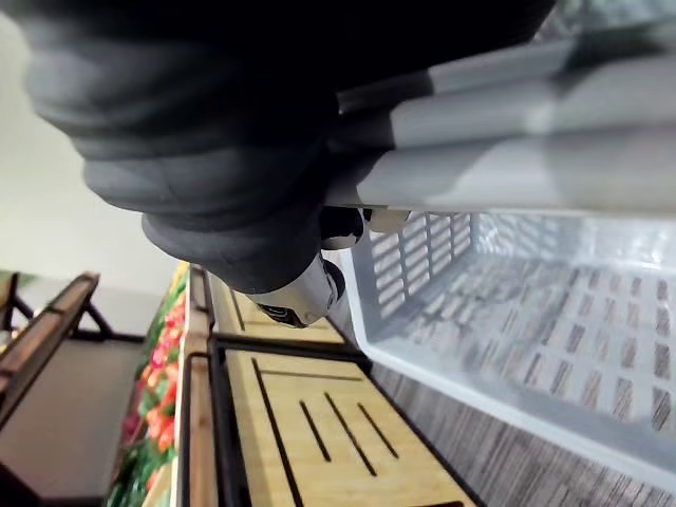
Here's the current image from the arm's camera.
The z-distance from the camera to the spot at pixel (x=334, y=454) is 77 centimeters.
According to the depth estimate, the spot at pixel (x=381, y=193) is 7 centimeters from the camera.
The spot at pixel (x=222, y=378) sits 90 centimeters from the camera.
